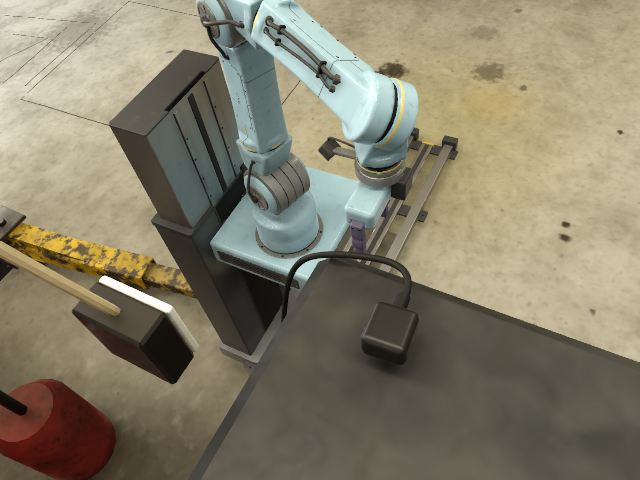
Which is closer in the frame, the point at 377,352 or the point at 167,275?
the point at 377,352

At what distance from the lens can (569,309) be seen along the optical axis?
78.58 inches

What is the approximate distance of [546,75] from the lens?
2825mm

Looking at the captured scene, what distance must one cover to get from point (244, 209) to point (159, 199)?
0.234 m

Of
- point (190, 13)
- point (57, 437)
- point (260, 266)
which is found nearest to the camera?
point (260, 266)

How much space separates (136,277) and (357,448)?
6.293 ft

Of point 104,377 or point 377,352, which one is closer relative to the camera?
point 377,352

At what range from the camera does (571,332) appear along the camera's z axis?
1940 millimetres

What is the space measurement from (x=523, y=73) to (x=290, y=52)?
2561mm

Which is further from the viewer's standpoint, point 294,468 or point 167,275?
point 167,275

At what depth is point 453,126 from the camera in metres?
2.665

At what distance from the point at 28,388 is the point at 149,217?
106.6 centimetres

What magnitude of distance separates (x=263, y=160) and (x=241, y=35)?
0.911ft

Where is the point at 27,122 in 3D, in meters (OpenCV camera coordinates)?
(-1.721, -0.691, 3.070)

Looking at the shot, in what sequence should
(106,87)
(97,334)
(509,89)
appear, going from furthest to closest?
(106,87), (509,89), (97,334)

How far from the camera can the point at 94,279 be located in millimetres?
2325

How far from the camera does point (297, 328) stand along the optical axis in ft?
1.450

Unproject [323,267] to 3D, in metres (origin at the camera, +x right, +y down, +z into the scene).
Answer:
(0.003, 0.025, 0.480)

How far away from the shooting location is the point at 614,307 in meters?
1.981

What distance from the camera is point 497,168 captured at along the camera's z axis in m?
2.463

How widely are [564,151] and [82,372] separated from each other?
2341 mm

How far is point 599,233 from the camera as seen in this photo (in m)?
2.186

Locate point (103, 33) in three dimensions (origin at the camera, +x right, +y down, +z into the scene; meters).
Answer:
(-1.487, -1.418, 3.582)
